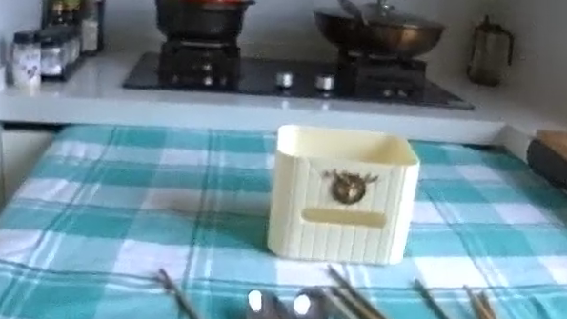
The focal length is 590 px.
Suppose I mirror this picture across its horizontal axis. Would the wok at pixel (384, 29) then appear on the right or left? Right.
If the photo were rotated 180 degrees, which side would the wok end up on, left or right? Left.
